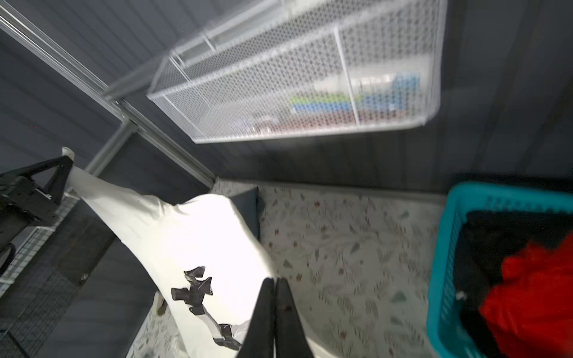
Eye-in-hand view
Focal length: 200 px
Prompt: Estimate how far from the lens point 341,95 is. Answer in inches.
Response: about 10 inches

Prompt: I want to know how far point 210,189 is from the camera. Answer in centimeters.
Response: about 97 centimeters

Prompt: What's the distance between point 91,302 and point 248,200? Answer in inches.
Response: about 22 inches

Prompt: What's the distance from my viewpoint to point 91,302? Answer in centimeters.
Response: about 63 centimeters

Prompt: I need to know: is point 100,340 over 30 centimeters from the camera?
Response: yes

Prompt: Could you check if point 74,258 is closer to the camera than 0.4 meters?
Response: no

